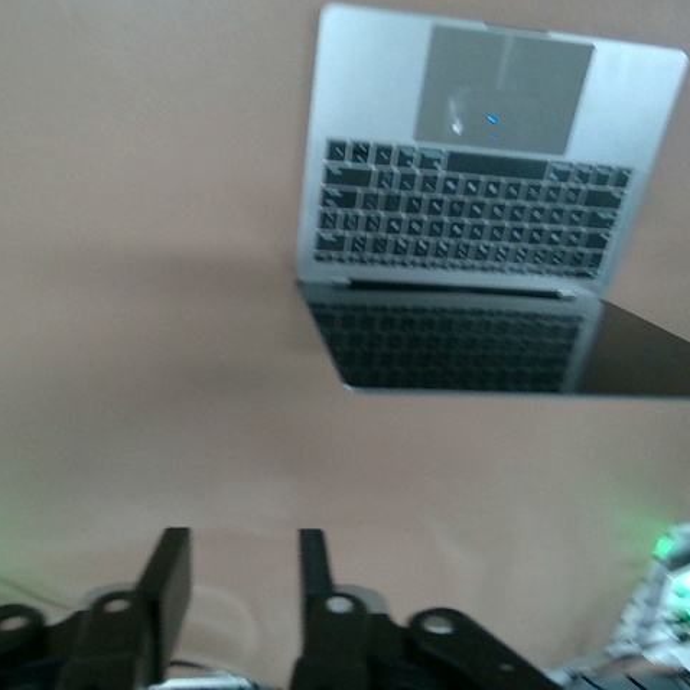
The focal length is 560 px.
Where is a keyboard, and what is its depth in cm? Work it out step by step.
Position in the image: (404, 205)
Opposite edges: (468, 271), (477, 153)
Size in the image = √((477 - 468)² + (271 - 153)²) = 118 px
Actual size ≈ 10.1 cm
Distance from the camera = focal length · actual size / size in the image = 560 · 10.1 / 118 = 47.9 cm
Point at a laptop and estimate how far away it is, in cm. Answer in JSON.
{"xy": [481, 155], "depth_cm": 46.1}
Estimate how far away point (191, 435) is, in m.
0.542
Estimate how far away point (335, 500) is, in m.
0.596
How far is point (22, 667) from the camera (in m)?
0.104
